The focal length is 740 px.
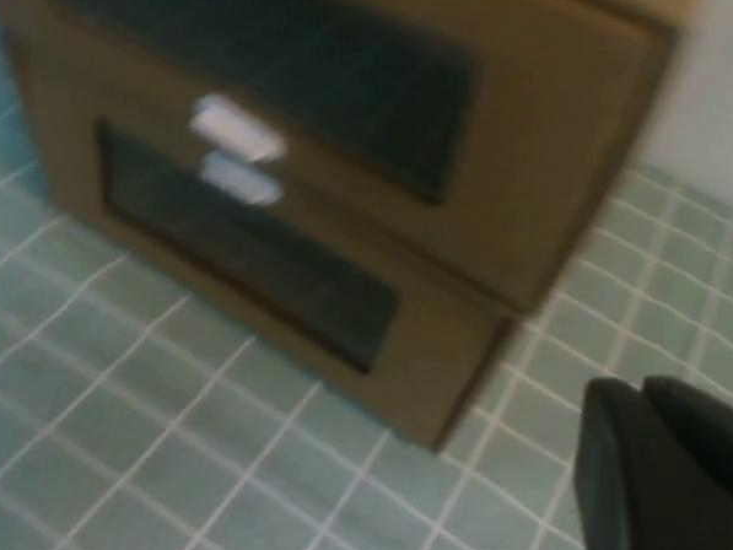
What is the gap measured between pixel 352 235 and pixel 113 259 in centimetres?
19.6

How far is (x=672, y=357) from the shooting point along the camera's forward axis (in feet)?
1.63

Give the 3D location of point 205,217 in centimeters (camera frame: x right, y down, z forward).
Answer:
(-9.1, -3.2, 41.7)

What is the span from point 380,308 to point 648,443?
0.28 metres

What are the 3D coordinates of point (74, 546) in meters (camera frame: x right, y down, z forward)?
(-0.138, 0.129, 0.349)

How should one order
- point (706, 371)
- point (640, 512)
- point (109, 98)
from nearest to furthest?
point (640, 512) → point (109, 98) → point (706, 371)

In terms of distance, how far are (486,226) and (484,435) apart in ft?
0.62

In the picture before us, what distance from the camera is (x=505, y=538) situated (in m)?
0.40

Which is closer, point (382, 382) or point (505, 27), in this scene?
point (505, 27)

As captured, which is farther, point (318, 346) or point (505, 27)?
point (318, 346)

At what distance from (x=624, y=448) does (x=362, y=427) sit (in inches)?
13.40

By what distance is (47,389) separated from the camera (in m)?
0.40

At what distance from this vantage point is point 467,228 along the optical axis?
287mm

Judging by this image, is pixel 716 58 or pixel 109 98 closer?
pixel 109 98

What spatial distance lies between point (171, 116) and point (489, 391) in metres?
0.24

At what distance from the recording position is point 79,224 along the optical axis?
0.47 meters

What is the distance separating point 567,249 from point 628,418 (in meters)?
0.18

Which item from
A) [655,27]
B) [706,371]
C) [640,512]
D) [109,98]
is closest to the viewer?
[640,512]

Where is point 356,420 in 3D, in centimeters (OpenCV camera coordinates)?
(-0.6, 8.3, 42.1)

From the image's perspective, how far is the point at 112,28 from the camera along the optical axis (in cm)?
33.4

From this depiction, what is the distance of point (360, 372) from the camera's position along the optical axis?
400 millimetres

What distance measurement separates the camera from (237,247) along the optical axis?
0.41m

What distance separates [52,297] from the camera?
434mm
